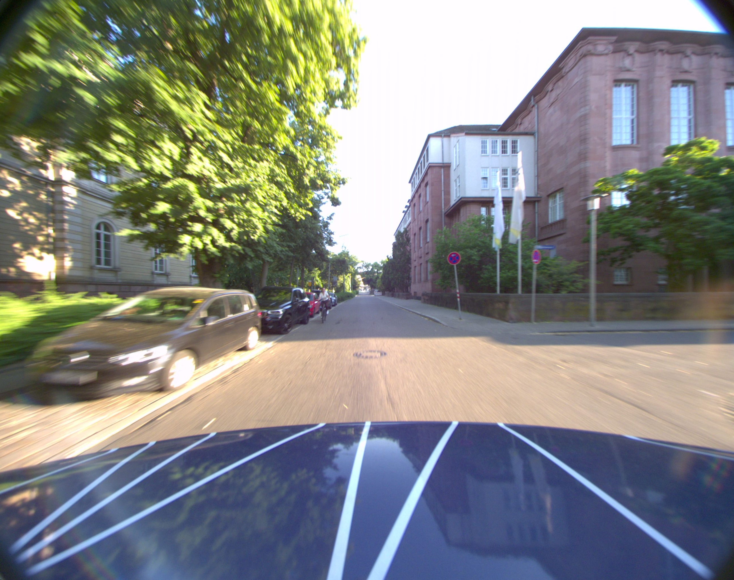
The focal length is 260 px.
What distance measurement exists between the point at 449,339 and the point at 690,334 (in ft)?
29.3

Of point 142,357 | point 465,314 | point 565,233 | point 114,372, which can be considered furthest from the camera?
point 565,233

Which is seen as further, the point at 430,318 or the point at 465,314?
the point at 465,314

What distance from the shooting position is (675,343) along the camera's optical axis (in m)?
7.61

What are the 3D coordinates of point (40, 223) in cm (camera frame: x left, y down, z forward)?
(1959, -412, 1538)

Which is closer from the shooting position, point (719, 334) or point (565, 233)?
point (719, 334)

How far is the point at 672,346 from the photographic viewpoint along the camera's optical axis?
714 centimetres

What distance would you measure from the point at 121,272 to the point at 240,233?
1680cm

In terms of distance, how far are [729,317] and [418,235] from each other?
26.3 metres

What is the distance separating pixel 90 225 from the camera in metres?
17.7

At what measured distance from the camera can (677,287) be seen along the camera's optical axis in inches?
587

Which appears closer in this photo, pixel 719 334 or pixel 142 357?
pixel 142 357

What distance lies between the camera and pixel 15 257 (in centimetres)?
1423

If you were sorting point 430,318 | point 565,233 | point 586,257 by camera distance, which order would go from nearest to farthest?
point 430,318 < point 586,257 < point 565,233

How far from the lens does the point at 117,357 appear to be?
354 cm

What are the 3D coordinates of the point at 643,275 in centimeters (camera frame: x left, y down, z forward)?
(-1932, -119, 1810)

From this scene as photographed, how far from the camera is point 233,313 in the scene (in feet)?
20.3

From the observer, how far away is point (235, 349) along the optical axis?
6.05 meters

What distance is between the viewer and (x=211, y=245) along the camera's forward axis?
11.7 metres

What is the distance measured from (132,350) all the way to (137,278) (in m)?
23.8

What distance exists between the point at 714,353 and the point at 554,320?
4.60 m

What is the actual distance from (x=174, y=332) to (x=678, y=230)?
68.9 feet

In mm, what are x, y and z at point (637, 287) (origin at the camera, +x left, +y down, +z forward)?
(-18883, -383, 18103)
